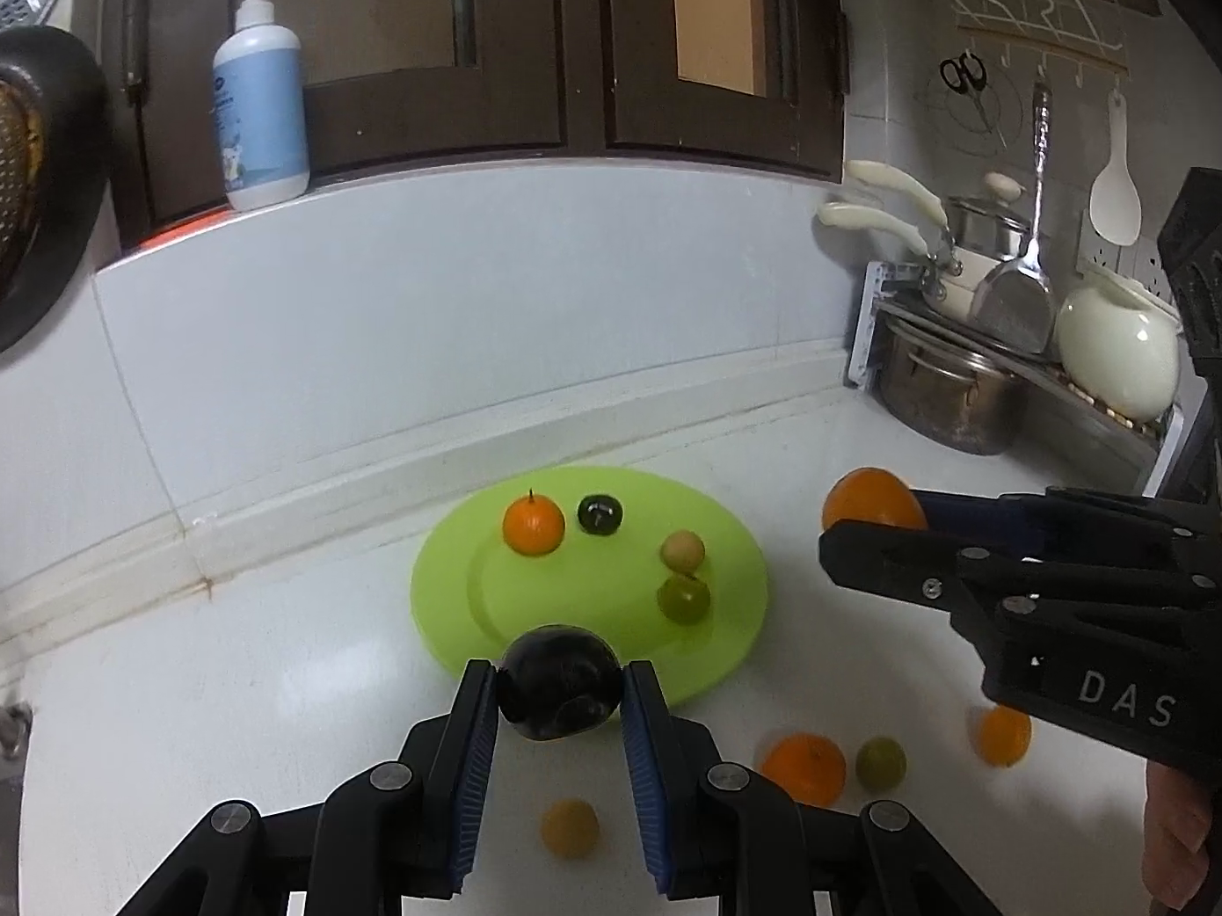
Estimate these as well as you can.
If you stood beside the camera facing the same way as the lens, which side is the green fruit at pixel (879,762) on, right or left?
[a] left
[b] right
b
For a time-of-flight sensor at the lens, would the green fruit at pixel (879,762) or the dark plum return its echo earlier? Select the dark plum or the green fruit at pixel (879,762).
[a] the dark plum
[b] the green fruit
a
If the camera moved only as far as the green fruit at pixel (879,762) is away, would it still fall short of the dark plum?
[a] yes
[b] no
b
